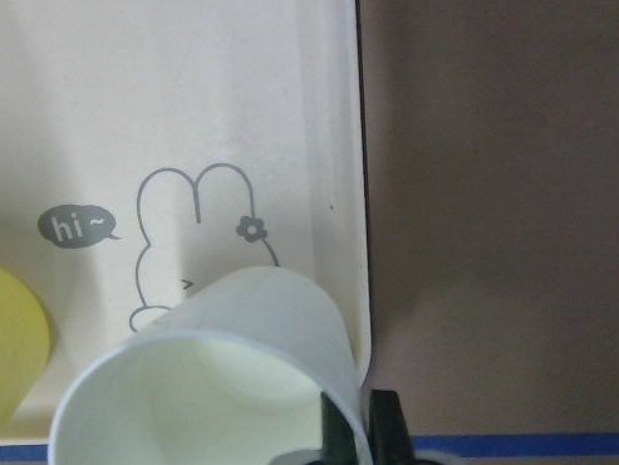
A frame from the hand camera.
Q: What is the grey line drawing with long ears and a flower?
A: a cartoon rabbit
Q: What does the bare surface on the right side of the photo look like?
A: plain brownish-grey surface
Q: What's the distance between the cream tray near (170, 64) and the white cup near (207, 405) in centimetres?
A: About 12.2 centimeters.
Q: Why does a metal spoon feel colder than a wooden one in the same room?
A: Metal conducts heat away from your hand faster than wood does.
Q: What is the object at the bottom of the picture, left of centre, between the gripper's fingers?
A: It is a white cup with its open end facing the camera.
